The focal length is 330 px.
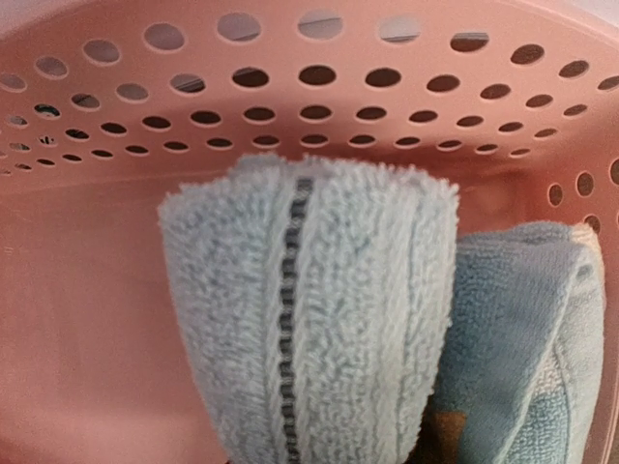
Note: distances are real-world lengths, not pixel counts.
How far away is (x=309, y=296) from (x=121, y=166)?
0.106m

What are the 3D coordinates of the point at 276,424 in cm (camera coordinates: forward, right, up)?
(6.0, -0.9, -3.8)

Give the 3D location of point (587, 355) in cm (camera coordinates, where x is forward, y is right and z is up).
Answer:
(5.9, 6.8, -2.8)

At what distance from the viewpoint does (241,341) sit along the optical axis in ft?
0.191

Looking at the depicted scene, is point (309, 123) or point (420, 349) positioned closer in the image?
point (420, 349)

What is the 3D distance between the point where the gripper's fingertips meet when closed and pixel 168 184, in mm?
107

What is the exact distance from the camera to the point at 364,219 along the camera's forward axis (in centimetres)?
5.6

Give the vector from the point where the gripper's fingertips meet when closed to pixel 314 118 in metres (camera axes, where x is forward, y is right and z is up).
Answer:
(0.001, -0.002, 0.091)

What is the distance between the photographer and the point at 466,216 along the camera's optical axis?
0.138 meters

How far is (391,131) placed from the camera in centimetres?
10.1

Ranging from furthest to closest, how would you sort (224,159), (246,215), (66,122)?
(224,159)
(66,122)
(246,215)

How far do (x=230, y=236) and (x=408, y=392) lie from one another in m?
0.049

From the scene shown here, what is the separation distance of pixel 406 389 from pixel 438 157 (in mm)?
88

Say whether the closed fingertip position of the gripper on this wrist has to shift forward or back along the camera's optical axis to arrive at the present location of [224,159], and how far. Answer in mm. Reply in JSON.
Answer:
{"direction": "forward", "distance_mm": 22}

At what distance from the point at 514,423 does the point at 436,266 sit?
43mm

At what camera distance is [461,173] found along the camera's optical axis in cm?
13.0

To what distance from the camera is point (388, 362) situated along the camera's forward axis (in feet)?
0.198

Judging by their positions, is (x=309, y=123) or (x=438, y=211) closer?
(x=438, y=211)

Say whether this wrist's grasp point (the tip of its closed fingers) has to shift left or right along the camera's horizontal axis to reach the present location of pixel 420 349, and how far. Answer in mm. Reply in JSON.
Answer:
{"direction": "right", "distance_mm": 20}

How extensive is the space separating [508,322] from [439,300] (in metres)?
0.020

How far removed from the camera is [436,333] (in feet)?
0.211

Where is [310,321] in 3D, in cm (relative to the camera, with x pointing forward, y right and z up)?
(5.7, -0.1, -1.4)

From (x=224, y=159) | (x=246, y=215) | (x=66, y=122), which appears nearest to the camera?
(x=246, y=215)

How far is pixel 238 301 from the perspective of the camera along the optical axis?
57 millimetres

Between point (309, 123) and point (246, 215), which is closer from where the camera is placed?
point (246, 215)

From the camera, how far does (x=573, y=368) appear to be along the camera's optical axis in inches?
2.29

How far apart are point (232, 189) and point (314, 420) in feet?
0.159
